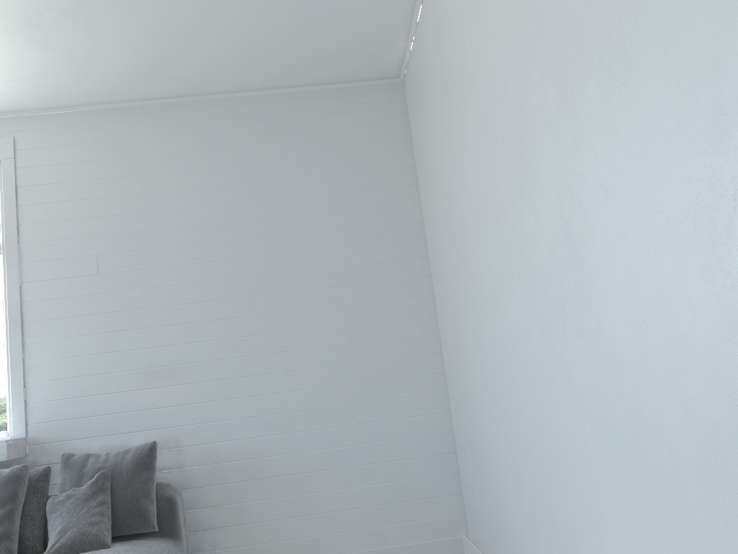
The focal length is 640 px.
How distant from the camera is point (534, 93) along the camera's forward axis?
7.75 feet

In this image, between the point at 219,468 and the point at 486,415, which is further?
the point at 219,468

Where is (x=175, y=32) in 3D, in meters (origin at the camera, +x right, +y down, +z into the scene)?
(-1.25, -1.66, 4.14)

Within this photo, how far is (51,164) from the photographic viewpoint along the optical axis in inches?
192

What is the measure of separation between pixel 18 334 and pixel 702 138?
15.3ft

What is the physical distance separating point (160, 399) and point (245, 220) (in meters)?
1.47

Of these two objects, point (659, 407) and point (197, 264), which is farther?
point (197, 264)

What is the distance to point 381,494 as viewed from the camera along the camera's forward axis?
15.2 feet

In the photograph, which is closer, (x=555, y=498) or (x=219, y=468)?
(x=555, y=498)

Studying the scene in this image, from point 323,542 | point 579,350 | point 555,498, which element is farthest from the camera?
point 323,542

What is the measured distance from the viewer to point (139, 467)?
413 cm

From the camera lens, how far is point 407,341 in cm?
484

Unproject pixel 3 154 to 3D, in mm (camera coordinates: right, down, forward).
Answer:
(-2777, -1023, 4861)

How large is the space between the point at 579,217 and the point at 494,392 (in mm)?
1539

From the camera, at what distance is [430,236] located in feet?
15.5

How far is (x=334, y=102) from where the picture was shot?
5.11 meters

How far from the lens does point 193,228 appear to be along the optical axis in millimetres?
4873

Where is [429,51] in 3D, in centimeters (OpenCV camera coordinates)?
(38, -151, 406)

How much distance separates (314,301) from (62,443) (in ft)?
6.77

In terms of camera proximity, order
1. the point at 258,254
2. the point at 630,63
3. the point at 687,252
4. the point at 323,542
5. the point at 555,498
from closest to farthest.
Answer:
the point at 687,252, the point at 630,63, the point at 555,498, the point at 323,542, the point at 258,254

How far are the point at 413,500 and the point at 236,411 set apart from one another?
144 cm

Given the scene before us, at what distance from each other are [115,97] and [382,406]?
3.10m

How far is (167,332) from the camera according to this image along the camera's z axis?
15.5 feet
